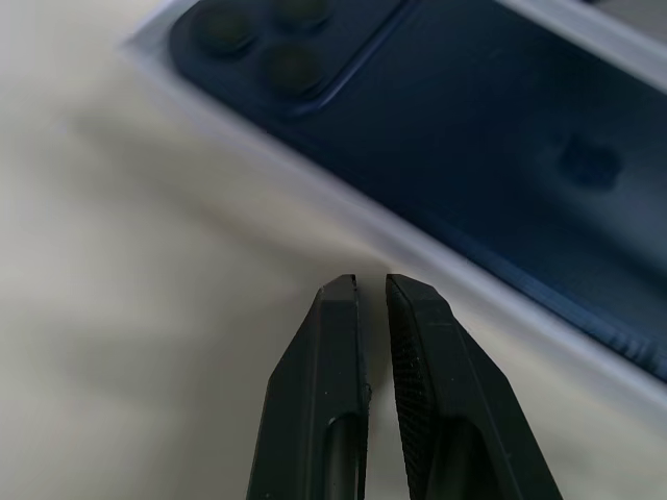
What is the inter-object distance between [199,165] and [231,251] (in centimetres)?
2.5

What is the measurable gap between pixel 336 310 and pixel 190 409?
4.5 centimetres

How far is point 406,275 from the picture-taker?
0.09 metres

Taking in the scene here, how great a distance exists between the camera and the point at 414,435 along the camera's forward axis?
0.219 ft

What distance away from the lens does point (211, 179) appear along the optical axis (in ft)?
0.35

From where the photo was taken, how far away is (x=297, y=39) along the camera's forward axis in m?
0.10

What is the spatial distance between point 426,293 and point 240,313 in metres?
0.05

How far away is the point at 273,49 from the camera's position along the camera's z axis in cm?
9.5

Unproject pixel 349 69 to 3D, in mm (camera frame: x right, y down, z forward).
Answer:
(4, -42, 95)

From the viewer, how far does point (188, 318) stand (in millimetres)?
100

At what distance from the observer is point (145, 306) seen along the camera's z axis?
10.0 centimetres

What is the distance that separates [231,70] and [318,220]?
41 millimetres

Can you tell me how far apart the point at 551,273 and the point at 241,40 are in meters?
0.09

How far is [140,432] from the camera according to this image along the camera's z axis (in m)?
0.09

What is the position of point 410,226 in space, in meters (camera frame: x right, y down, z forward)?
(0.017, -0.006, 0.093)

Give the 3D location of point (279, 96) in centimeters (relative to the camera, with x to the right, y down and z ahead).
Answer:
(-1.3, -3.6, 9.5)

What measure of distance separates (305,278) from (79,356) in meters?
0.06

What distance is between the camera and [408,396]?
0.07 m
